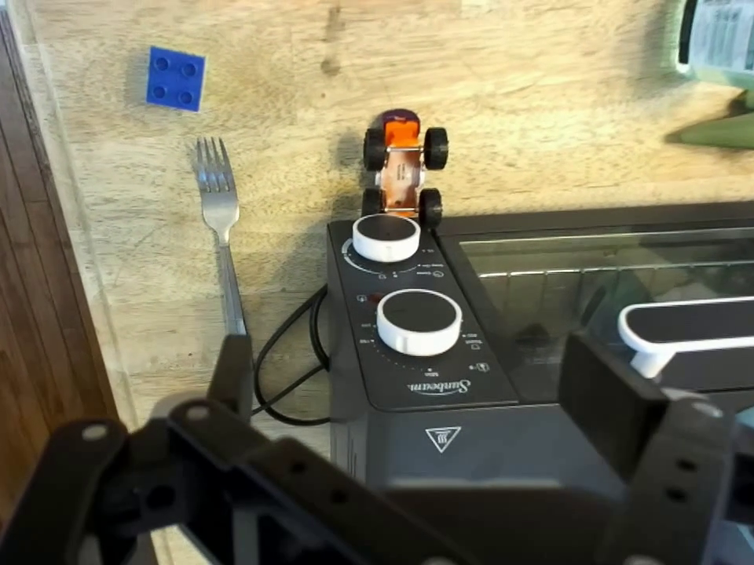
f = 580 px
**Question:** If the image were spun half a turn in its own plane, would the toy car at (x=398, y=158) lie to the left or right of the blue block at (x=174, y=67)?
**Answer:** left

**Question:** Sliding a ruler held flat across the picture from its top edge downward, which of the toy car at (x=398, y=158) or the blue block at (x=174, y=67) does the ruler reach first?
**Answer:** the blue block

**Question:** If I'm facing the camera, should I look to my right or left of the toy car at (x=398, y=158) to find the blue block at (x=174, y=67)?
**Answer:** right

**Question:** If this photo were flipped upside down, would the blue block at (x=174, y=67) appear above the toy car at (x=398, y=158)?
**Answer:** no

